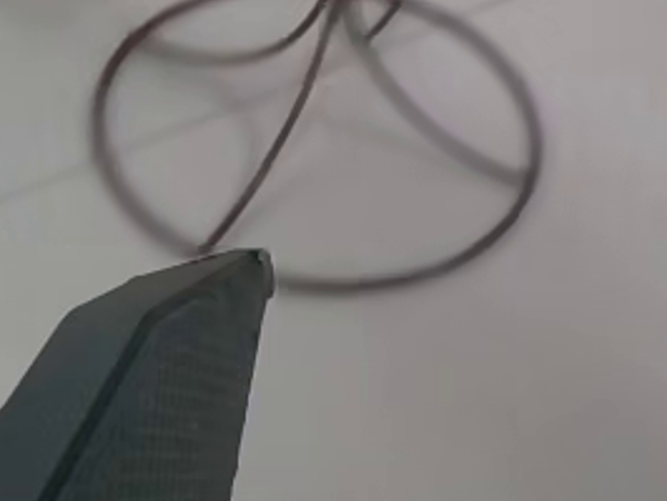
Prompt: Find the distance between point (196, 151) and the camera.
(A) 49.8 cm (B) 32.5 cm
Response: (B) 32.5 cm

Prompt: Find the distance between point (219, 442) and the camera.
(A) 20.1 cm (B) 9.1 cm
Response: (B) 9.1 cm

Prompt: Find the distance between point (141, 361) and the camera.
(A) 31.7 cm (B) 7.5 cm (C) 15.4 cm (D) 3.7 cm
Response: (B) 7.5 cm

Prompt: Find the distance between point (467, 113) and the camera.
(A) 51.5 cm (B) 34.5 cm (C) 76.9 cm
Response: (B) 34.5 cm

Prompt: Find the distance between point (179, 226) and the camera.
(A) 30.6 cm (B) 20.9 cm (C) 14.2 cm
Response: (A) 30.6 cm

